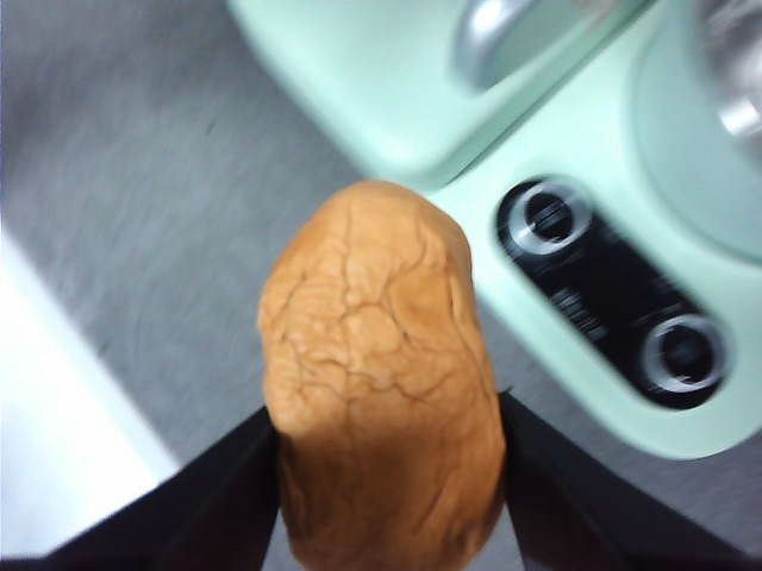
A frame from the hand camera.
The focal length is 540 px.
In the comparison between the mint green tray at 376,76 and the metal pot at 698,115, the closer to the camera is the metal pot.
